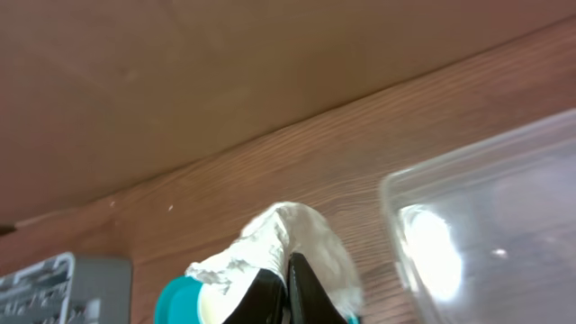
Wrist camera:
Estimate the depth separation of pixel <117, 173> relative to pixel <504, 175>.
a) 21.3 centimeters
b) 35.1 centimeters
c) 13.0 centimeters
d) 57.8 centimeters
a
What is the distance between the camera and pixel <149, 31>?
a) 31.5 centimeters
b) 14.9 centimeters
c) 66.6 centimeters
a
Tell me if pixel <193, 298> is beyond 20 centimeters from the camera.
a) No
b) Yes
b
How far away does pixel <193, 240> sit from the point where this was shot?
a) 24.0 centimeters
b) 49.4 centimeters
b
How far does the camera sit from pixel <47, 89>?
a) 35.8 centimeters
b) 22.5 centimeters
a
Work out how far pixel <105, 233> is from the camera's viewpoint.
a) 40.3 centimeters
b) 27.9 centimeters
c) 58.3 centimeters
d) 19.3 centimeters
c
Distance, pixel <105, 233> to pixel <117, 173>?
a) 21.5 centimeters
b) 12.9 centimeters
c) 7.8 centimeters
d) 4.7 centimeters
b
